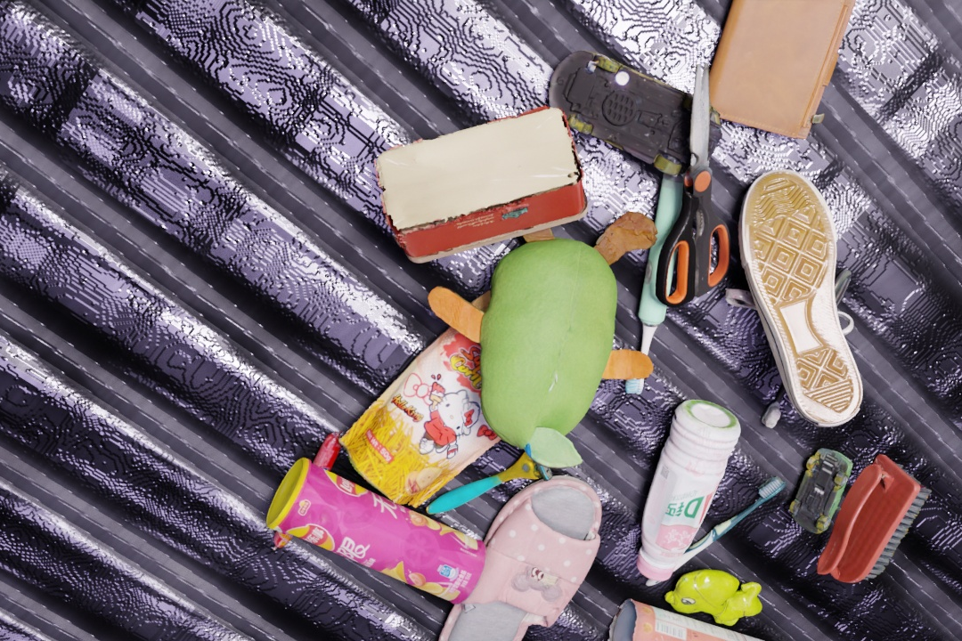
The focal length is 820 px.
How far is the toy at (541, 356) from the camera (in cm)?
74.2
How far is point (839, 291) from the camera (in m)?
0.823
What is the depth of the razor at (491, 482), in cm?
84.1
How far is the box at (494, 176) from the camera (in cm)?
69.5
